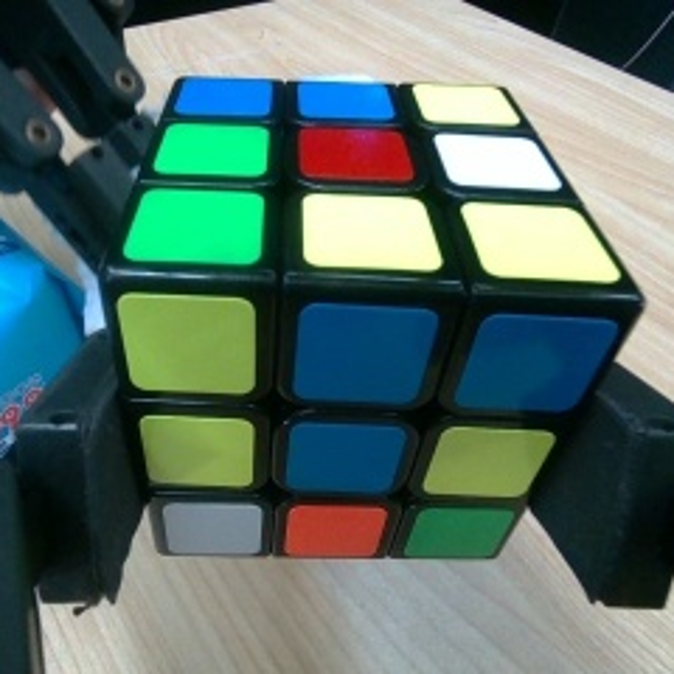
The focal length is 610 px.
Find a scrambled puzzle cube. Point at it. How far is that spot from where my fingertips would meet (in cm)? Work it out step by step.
Where the fingertips would meet: at (316, 383), depth ≈ 11.2 cm
Scrambled puzzle cube: at (374, 299), depth ≈ 5.7 cm
Ahead = object depth - fingertip depth = 5.7 - 11.2 = -5.5 cm
Right of the fingertips ≈ 0.1 cm
Down from the fingertips ≈ -1.2 cm
Distance = sqrt(ahead^2 + right^2 + down^2) = sqrt((-5.5)^2 + 0.1^2 + (-1.2)^2) = 5.6 cm
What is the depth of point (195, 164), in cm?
7.0
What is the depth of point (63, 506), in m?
0.061
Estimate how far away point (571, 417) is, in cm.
6.9
